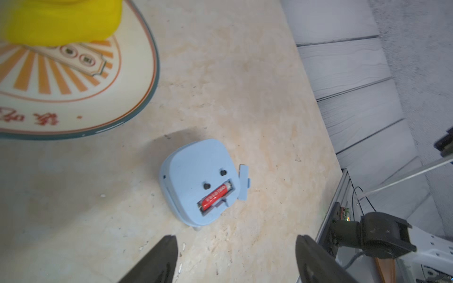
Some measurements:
Distance from the end of the fingers to the red battery at (216, 194), please. No need to be exact. Say it as you would aloud. -> Ten centimetres.
